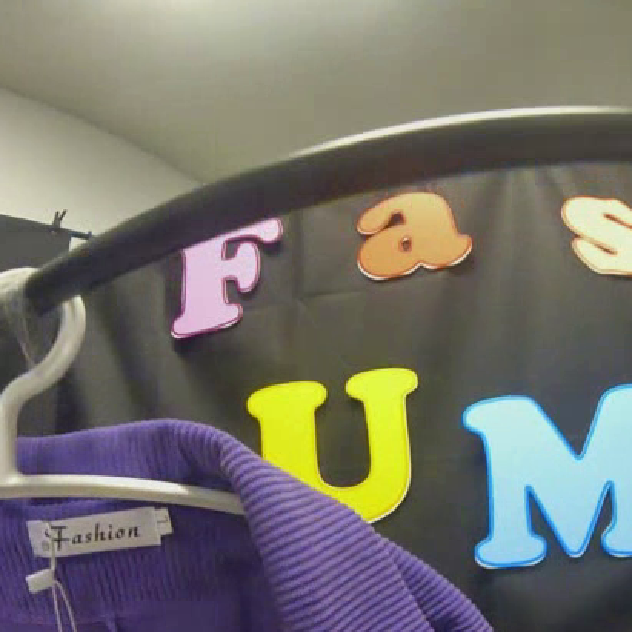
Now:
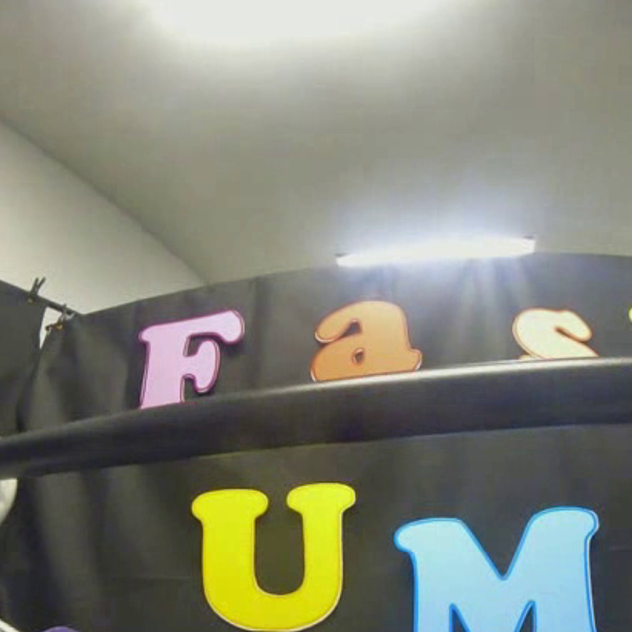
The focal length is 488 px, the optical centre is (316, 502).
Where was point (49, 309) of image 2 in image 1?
[74, 239]
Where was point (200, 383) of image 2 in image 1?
[243, 284]
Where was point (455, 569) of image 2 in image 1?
[529, 449]
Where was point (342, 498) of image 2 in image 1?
[403, 383]
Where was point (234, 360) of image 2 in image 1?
[275, 259]
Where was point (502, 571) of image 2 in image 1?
[577, 450]
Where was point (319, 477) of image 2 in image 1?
[377, 362]
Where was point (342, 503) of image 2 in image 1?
[404, 387]
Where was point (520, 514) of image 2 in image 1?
[591, 391]
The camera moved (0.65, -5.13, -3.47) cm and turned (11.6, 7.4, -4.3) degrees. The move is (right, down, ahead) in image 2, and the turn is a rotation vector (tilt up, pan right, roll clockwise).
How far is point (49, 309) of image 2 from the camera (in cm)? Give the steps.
In image 1: (74, 239)
Lens distortion: too large to triangulate
Estimated depth ≈ 133.2 cm
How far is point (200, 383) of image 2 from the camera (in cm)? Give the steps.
In image 1: (243, 284)
Lens distortion: too large to triangulate
Estimated depth ≈ 107.5 cm
